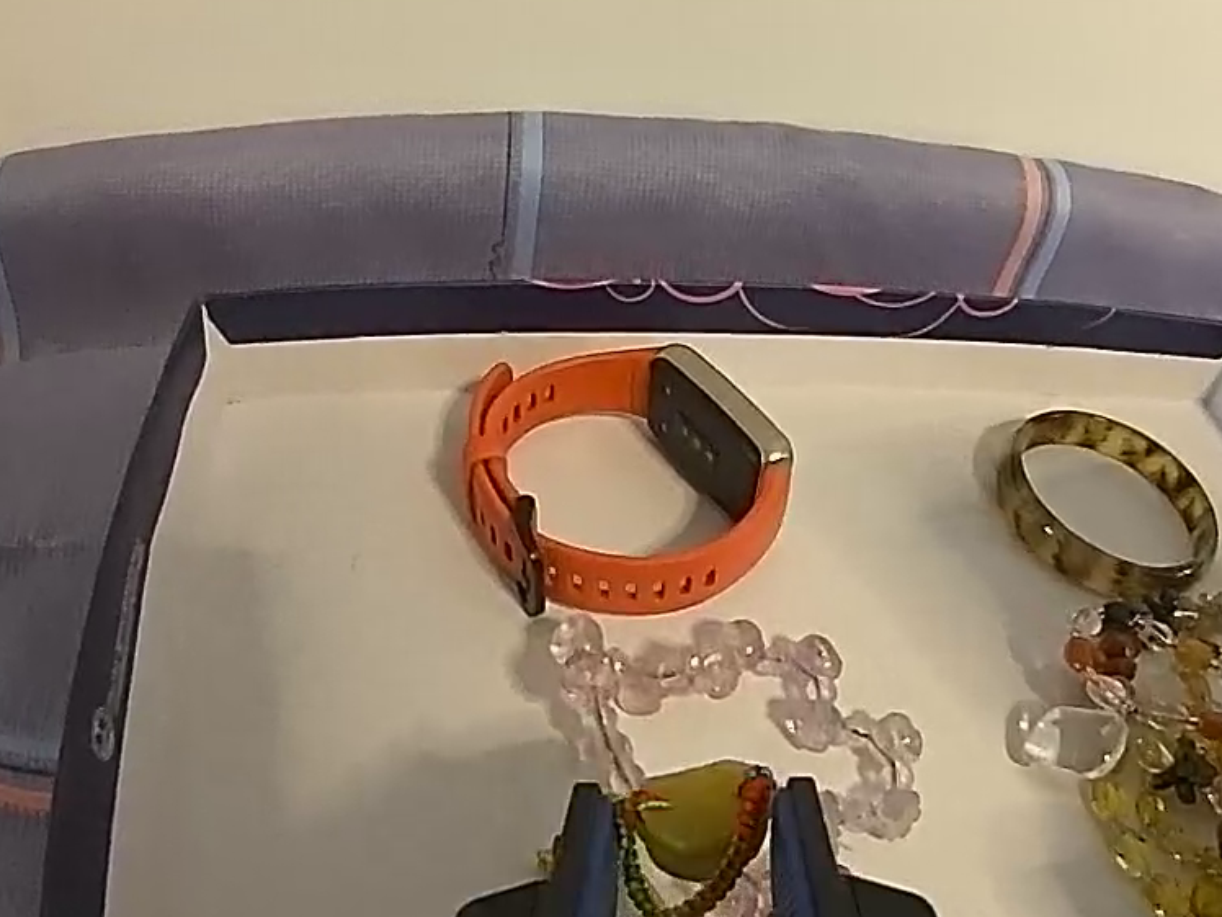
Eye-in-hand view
Tell me the width of the orange watch in the real world. I need it in m.
0.066 m
